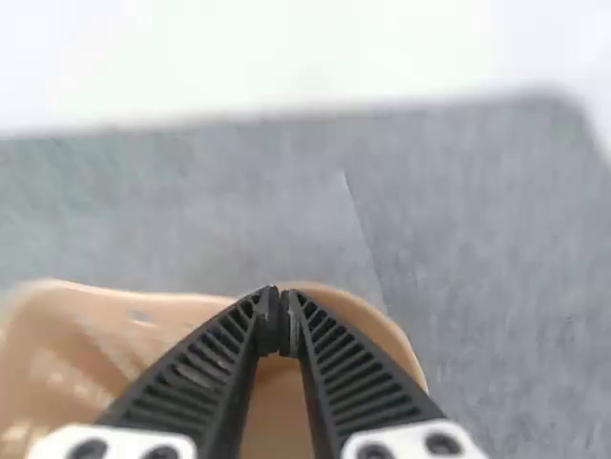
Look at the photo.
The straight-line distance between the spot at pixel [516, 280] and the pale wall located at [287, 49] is 28 centimetres.
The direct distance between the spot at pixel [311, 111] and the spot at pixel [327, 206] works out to 11 centimetres.
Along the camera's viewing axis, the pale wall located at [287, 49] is 36 centimetres out.
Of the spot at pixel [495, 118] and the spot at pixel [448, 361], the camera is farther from the spot at pixel [495, 118].
